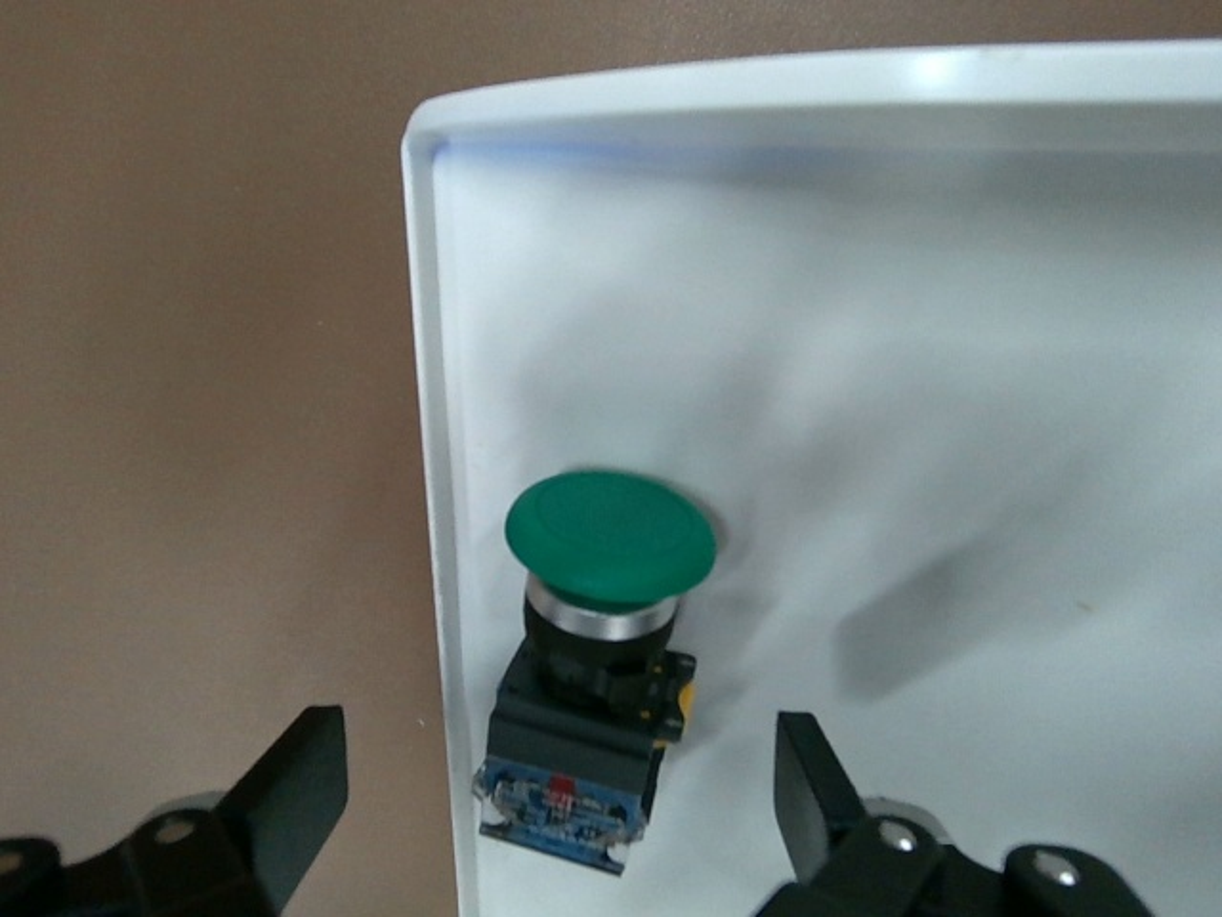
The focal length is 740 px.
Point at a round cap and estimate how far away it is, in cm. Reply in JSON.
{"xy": [613, 539], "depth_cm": 19.3}
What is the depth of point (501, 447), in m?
0.226
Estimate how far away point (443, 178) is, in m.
0.200
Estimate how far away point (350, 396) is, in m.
0.248
